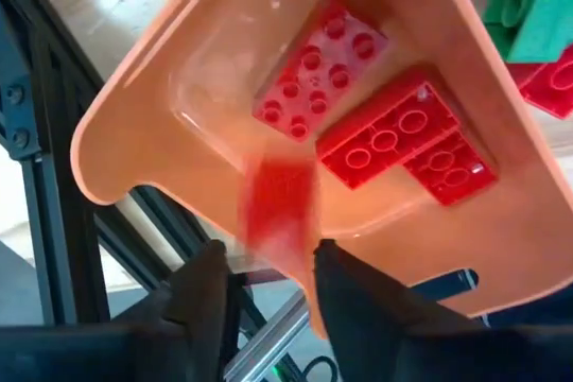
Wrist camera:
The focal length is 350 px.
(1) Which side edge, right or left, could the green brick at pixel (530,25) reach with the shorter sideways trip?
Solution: right
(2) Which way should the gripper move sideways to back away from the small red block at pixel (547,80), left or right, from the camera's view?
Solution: left
